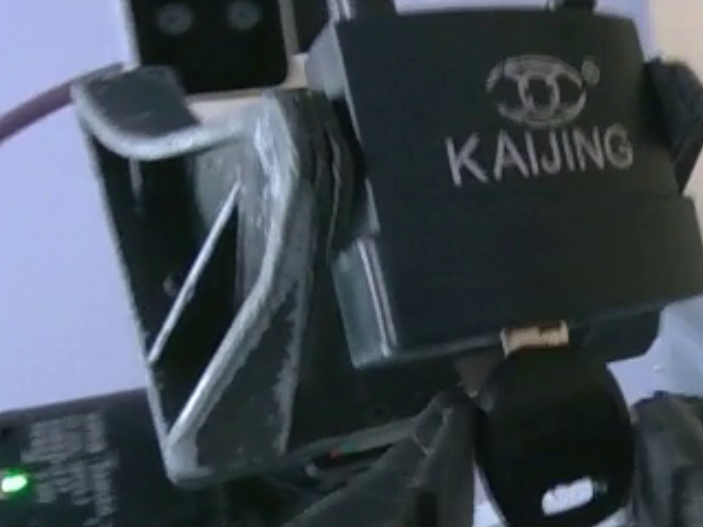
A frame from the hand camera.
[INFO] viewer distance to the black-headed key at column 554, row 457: 0.140 meters
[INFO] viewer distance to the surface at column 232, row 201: 0.165 meters
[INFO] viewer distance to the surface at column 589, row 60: 0.142 meters
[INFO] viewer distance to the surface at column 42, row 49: 0.704 meters
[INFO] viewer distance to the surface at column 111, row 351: 0.776 meters
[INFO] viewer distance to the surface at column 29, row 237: 0.743 meters
